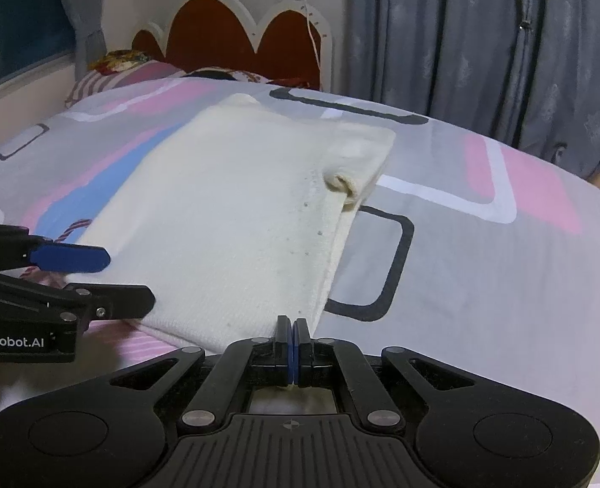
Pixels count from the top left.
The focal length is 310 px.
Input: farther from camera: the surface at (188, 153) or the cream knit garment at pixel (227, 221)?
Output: The surface at (188, 153) is more distant.
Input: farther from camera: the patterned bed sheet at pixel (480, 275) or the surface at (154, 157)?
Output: The surface at (154, 157) is more distant.
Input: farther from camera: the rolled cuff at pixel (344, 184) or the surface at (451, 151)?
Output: The surface at (451, 151) is more distant.
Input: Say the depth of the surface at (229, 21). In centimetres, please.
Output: The camera is 127.8 centimetres from the surface at (229, 21).
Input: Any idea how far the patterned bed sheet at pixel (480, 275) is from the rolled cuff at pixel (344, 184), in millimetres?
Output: It comes to 113 millimetres.
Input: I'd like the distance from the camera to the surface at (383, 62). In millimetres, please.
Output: Roughly 1069 millimetres.
